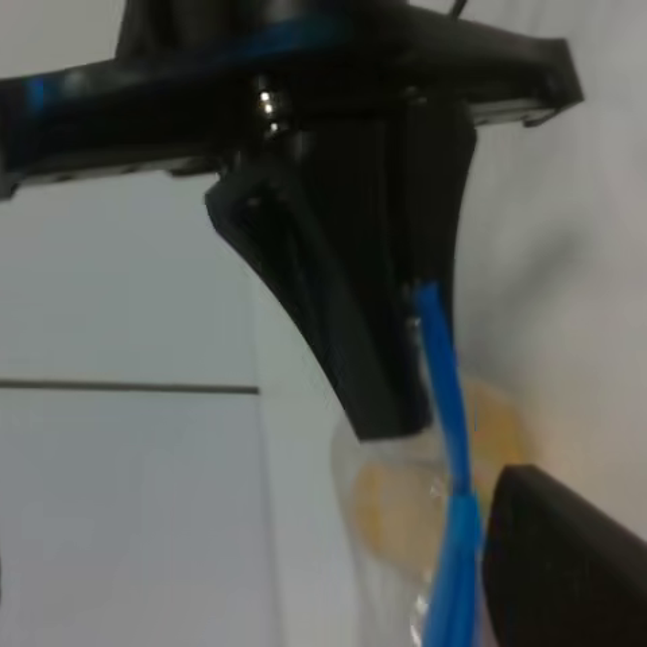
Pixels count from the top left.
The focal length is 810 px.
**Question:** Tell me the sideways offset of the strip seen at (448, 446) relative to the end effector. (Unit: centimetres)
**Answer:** right by 5.8cm

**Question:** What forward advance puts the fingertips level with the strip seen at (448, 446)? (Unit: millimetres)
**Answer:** 89mm

